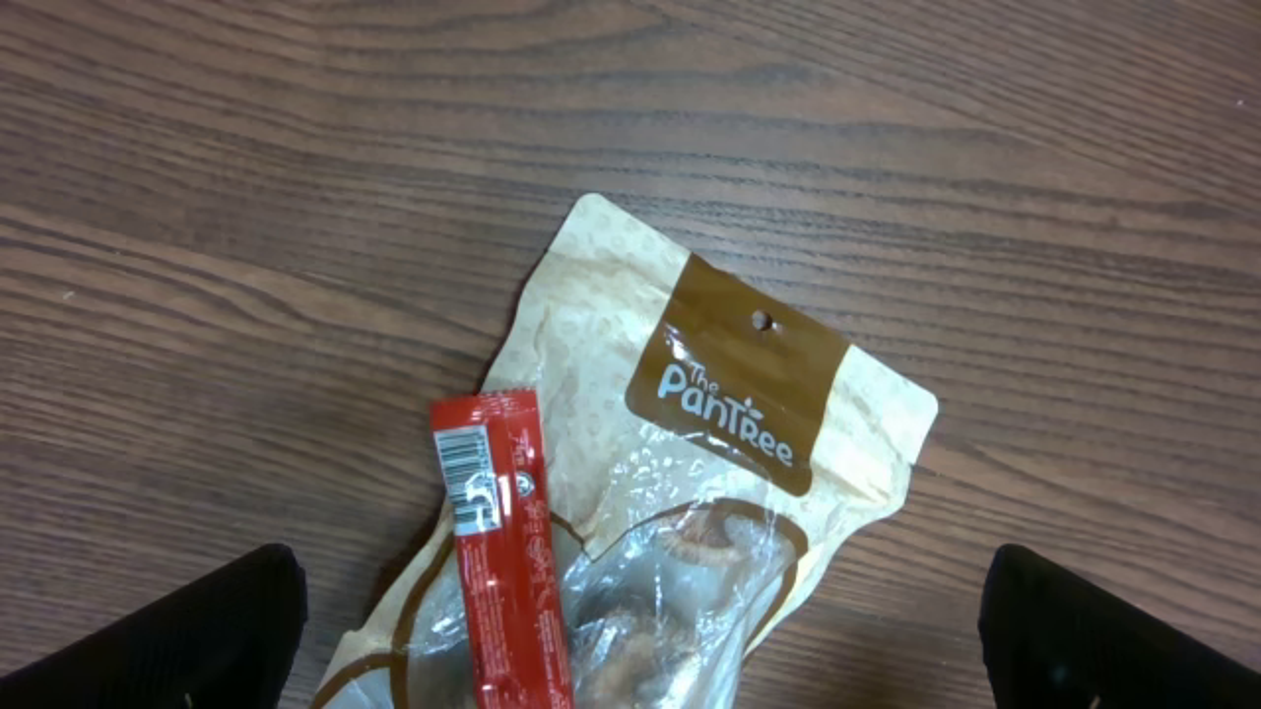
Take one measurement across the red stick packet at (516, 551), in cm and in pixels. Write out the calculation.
Actual size ≈ 2.8 cm
Edges: (459, 560), (551, 547)
Size in the image = √((551 − 459)² + (560 − 547)²) = 93 px
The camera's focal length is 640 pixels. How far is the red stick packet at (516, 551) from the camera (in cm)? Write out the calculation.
Distance from the camera = focal length × actual size ÷ size in the image = 640 × 2.8 ÷ 93 = 19.3 cm
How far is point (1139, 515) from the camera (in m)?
0.259
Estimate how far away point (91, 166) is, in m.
0.202
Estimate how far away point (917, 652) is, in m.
0.247
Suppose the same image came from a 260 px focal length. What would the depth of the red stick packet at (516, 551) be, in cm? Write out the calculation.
Distance from the camera = focal length × actual size ÷ size in the image = 260 × 2.8 ÷ 93 = 7.8 cm
